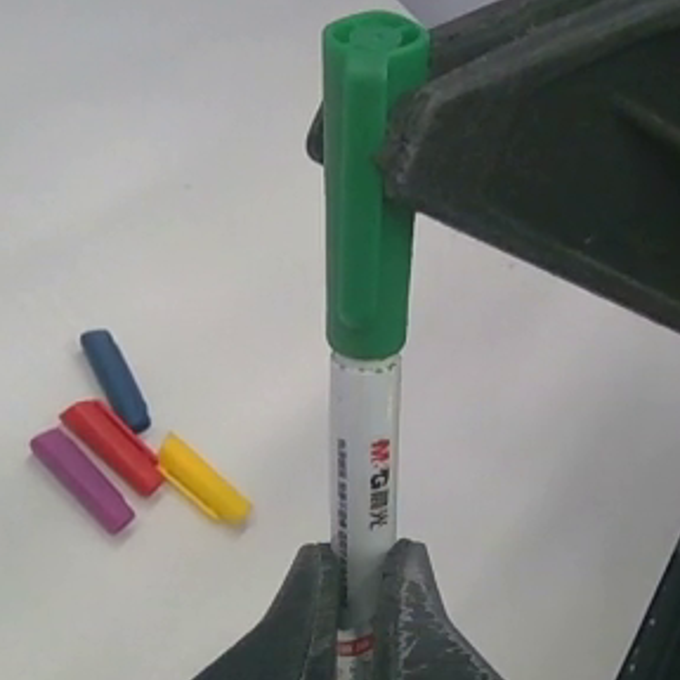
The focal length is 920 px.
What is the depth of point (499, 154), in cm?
11.3
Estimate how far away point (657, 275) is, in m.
0.14
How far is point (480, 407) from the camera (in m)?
0.46
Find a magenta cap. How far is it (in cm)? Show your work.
Pixel: (53, 447)
Edge pixels: (41, 434), (126, 526)
Span in pixels = √((126 - 41)² + (526 - 434)²) = 125 px
Real span ≈ 4.2 cm
Depth = focal length · real span / span in pixels = 920 · 4.2 / 125 = 30.9 cm
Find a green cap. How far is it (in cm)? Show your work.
Pixel: (371, 48)
Edge pixels: (376, 12), (376, 360)
Span in pixels = 360 - 12 = 348 px
Real span ≈ 4.3 cm
Depth = focal length · real span / span in pixels = 920 · 4.3 / 348 = 11.4 cm
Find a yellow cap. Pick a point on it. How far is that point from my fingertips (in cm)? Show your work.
Where the fingertips would meet: pixel (367, 564), depth ≈ 14.8 cm
Yellow cap: pixel (194, 478), depth ≈ 33.4 cm
Ahead = object depth - fingertip depth = 33.4 - 14.8 = 18.6 cm
Right of the fingertips ≈ -7.3 cm
Down from the fingertips ≈ 0.0 cm
Straight-line distance = √(ahead² + right² + down²) = √(18.6² + (-7.3)² + 0.0²) = 20.0 cm
